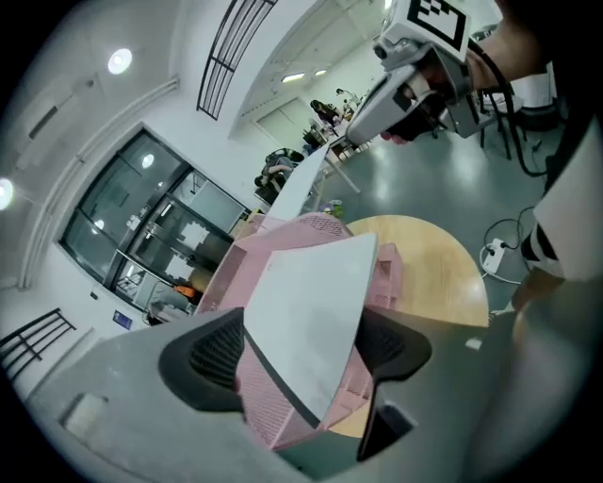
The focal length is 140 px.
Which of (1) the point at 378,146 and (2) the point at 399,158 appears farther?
(1) the point at 378,146

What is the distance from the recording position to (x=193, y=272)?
277.6 cm

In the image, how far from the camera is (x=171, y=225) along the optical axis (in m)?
2.529

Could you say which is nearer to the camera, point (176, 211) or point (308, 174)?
point (308, 174)

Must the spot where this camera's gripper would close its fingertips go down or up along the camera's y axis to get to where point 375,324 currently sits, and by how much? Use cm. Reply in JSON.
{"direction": "down", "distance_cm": 5.1}

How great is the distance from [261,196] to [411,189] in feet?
9.899

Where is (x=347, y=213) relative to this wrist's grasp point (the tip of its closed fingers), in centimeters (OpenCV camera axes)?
(58.6, -38.4, 163.9)

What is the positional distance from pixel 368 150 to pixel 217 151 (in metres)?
3.559

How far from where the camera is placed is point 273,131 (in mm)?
4077

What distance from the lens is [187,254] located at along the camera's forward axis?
2.723m

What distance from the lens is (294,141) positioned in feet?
15.109

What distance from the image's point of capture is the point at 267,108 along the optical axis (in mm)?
3824

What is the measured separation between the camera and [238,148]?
11.004 ft

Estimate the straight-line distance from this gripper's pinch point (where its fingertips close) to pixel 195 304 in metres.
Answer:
3.438

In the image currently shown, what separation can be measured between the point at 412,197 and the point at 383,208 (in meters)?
0.305

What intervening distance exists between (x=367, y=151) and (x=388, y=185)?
1.325 m

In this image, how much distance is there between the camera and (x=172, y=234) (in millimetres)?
2549

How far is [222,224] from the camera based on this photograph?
3.357 m

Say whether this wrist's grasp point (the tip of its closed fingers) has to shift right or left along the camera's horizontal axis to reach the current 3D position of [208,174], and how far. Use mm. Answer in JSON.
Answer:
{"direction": "left", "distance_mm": 2248}

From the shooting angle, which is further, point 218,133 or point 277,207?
point 218,133

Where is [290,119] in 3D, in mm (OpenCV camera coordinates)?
(-390, -4695, 4569)

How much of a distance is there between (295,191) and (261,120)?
15.133 ft

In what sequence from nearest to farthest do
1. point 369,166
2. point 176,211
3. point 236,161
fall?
point 369,166
point 176,211
point 236,161

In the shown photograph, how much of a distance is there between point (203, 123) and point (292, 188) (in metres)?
3.907

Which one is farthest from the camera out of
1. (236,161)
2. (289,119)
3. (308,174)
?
(289,119)

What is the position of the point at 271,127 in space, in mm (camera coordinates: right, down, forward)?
(-977, -3789, 4044)

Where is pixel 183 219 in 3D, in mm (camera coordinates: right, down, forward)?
(-2702, -464, 2713)
